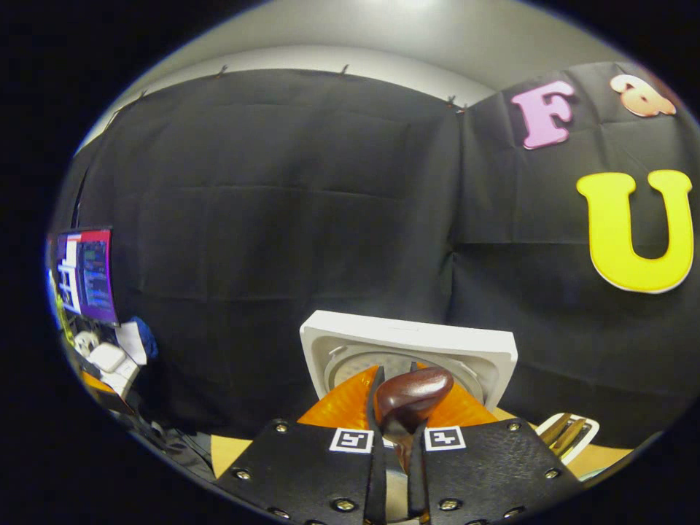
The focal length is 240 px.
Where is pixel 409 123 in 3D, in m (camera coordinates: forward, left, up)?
(0.750, -0.202, 0.623)

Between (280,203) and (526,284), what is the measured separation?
81.0cm

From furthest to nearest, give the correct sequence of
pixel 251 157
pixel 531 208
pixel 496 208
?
1. pixel 251 157
2. pixel 496 208
3. pixel 531 208

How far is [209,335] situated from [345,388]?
2.824 feet

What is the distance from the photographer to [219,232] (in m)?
0.714

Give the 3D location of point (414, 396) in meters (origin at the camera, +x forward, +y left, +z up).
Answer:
(0.075, -0.022, -0.059)

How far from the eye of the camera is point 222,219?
0.711m

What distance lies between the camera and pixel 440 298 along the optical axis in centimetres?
73.0

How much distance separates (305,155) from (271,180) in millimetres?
155

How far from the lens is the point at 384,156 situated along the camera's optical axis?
2.476ft

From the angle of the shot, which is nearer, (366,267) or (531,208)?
(531,208)

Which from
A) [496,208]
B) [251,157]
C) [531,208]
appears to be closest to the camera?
[531,208]

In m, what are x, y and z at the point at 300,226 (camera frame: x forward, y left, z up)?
(0.798, 0.174, 0.141)

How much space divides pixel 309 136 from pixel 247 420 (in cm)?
138.7

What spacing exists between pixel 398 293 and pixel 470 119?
0.830 metres

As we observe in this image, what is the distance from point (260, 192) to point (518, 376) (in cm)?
101.3

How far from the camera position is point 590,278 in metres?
0.305

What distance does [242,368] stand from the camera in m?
0.778

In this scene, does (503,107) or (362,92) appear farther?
(362,92)

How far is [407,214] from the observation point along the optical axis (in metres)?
0.760

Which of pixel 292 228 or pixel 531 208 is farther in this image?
pixel 292 228

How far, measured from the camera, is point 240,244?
29.37 inches

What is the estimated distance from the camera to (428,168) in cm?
75.5
